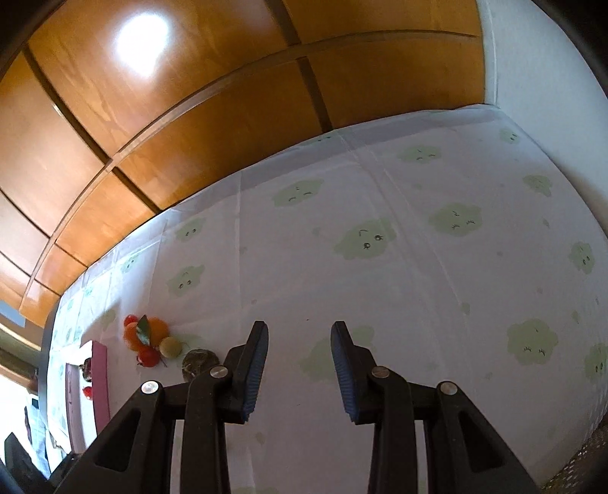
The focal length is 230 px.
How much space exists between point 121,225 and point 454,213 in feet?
2.06

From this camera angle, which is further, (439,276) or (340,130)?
(340,130)

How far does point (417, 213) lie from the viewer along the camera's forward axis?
0.23m

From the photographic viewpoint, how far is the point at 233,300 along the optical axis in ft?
0.81

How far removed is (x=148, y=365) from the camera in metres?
0.23

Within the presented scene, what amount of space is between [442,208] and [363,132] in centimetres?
19.4

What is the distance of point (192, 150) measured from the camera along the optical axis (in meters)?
0.34

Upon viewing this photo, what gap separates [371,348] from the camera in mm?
178

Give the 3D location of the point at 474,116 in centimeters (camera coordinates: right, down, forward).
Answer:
(32.7, -27.8, 27.5)

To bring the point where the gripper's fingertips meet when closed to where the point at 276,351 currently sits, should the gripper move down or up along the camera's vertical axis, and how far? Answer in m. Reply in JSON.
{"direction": "down", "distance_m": 0.042}

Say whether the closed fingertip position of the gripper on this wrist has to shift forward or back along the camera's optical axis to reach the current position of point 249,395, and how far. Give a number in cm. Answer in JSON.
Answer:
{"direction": "back", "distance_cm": 5.8}

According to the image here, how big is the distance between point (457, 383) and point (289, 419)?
142 mm

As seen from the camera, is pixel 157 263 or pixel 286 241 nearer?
pixel 286 241

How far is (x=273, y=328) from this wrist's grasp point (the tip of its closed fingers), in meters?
0.09

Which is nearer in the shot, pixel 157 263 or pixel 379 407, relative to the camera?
pixel 379 407

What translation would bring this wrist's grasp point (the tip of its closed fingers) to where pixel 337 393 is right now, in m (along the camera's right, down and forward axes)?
(0.030, 0.067, 0.038)

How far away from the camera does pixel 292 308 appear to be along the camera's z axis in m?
0.22

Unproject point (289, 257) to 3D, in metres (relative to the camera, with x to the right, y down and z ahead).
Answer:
(-0.010, -0.009, 0.251)

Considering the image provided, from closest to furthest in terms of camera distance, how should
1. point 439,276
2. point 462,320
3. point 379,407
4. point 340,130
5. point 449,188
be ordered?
point 379,407 → point 462,320 → point 439,276 → point 449,188 → point 340,130

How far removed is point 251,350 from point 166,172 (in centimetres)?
41.3

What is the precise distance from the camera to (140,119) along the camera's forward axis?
26.3cm

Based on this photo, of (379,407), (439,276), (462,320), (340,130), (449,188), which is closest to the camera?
(379,407)

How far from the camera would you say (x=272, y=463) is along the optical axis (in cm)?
14.6

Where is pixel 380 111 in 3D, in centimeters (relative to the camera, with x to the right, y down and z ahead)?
(14.4, -27.2, 33.1)

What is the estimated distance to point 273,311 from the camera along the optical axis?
22.5 cm

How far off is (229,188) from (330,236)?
0.21m
